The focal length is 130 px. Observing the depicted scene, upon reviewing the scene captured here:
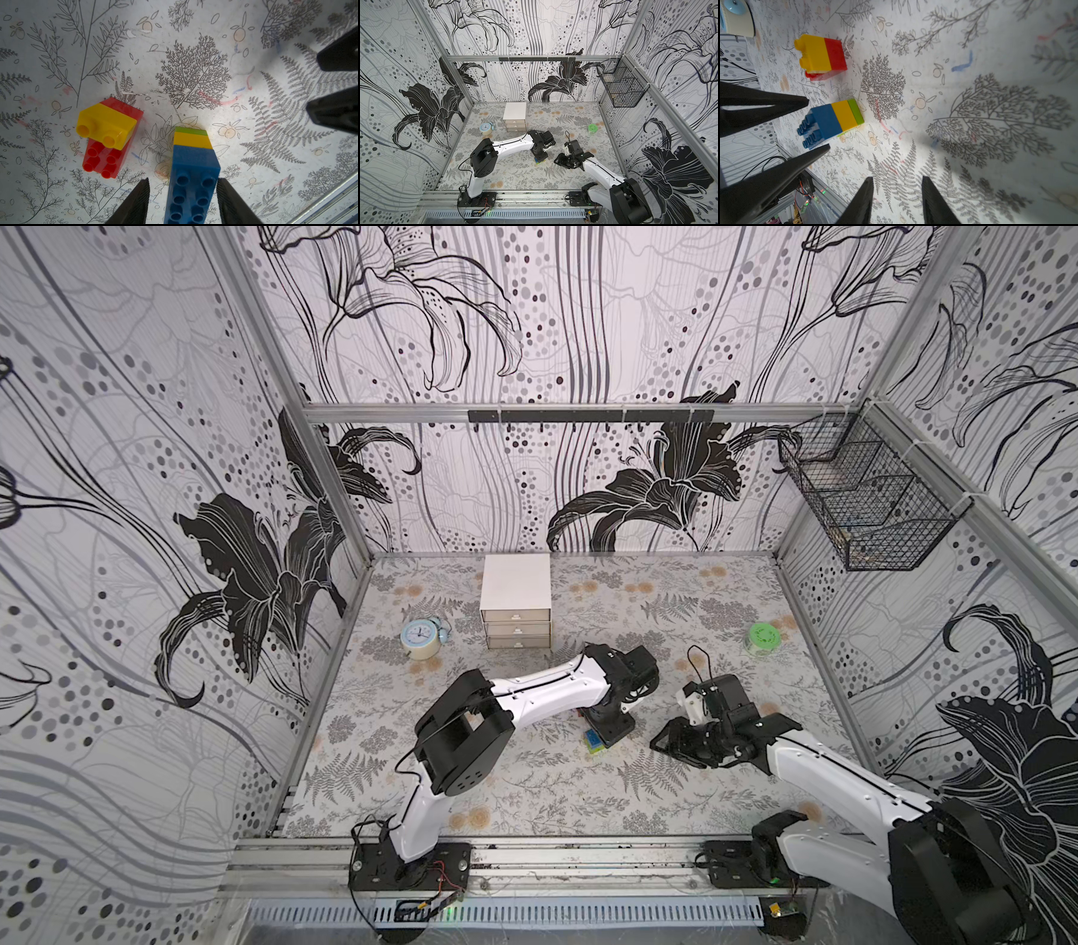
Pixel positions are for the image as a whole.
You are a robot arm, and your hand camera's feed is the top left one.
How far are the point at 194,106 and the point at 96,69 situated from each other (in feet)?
0.295

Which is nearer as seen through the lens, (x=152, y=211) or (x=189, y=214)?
(x=189, y=214)

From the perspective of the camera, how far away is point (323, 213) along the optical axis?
163mm

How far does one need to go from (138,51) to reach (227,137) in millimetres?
110

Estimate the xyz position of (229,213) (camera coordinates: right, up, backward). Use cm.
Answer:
(2.8, -5.5, -7.3)

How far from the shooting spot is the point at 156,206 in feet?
0.520

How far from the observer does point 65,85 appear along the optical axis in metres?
0.111

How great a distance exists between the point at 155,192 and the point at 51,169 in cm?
11.8

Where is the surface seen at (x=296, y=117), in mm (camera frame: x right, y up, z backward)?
(111, -4, -121)

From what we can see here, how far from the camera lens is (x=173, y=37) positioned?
0.100 metres

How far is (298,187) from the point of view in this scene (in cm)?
15.0

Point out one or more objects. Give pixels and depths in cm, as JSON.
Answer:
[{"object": "red brick", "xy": [104, 160], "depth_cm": 11.2}, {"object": "small yellow brick", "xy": [192, 141], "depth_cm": 10.4}, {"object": "blue brick", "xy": [193, 174], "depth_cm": 8.0}]

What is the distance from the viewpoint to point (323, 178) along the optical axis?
146mm

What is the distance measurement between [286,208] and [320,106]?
0.537 ft

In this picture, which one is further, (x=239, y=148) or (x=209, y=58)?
(x=239, y=148)

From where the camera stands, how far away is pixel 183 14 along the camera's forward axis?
95mm

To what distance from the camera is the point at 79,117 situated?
0.079m

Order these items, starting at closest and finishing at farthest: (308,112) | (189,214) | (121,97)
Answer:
(308,112) < (189,214) < (121,97)
